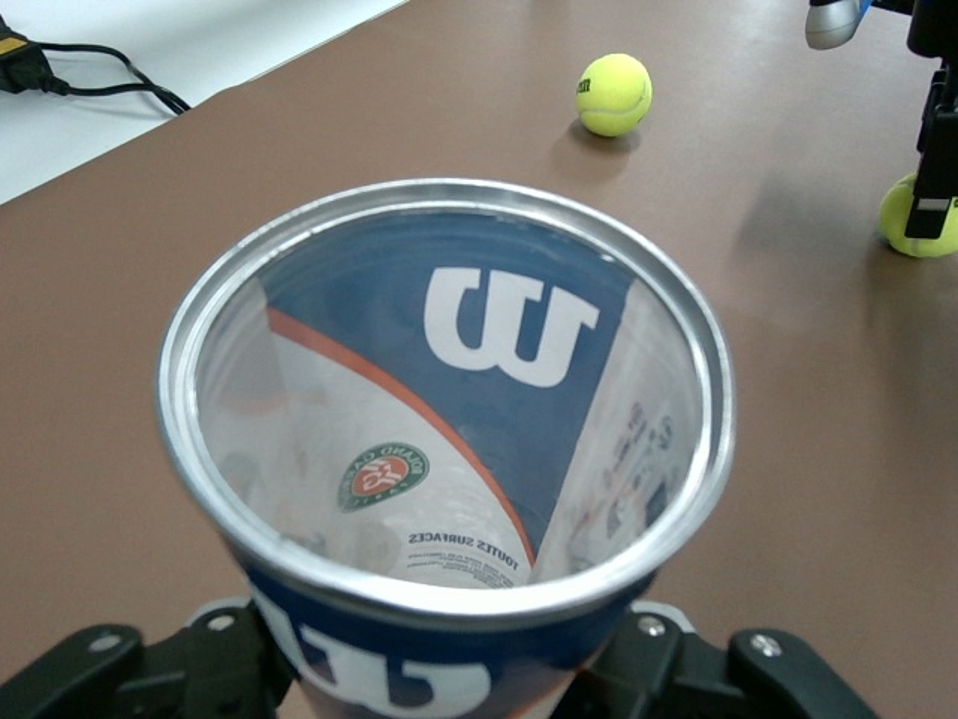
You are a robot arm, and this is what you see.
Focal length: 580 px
### If the can at (446, 396) and the tennis ball at (614, 96) were accidentally swapped, on which side of the can at (446, 396) would the tennis ball at (614, 96) then be, left or right?
Left

### Facing the camera, which way do I nudge the can at (446, 396) so it gets nearer the tennis ball at (614, 96), my right or left?
Left

### If two balls were rolled at equal speed straight from the camera, one to the can at (446, 396) and one to the tennis ball at (614, 96), which object would be hit later, the tennis ball at (614, 96) or the can at (446, 396)?
The tennis ball

